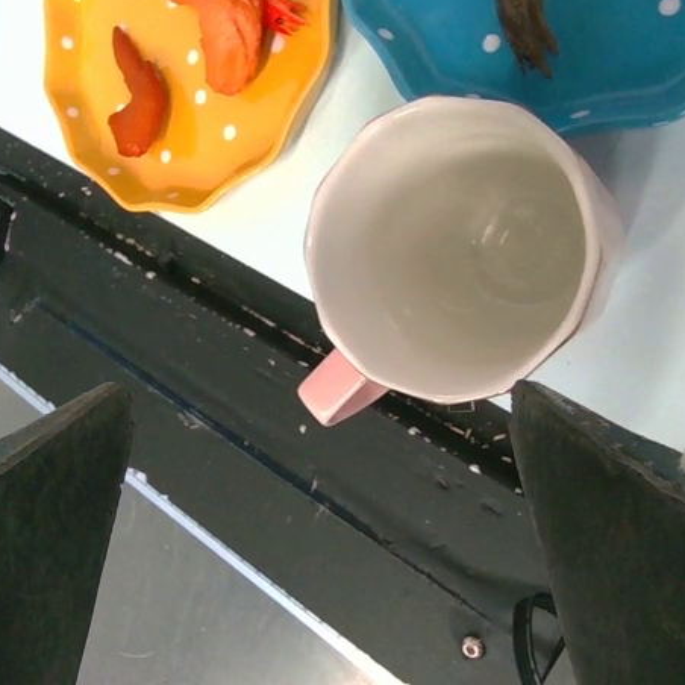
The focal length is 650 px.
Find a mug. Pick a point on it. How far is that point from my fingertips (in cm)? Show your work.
Where the fingertips would meet: pixel (320, 399), depth ~ 14.9 cm
Mug: pixel (455, 246), depth ~ 25.4 cm
Ahead = object depth - fingertip depth = 25.4 - 14.9 = 10.5 cm
Right of the fingertips ~ 5.2 cm
Down from the fingertips ~ -4.7 cm
Distance = sqrt(ahead**2 + right**2 + down**2) = sqrt(10.5**2 + 5.2**2 + (-4.7)**2) = 12.6 cm
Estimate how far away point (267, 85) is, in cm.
31.7
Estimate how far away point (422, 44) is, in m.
0.275
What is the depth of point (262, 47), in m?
0.317
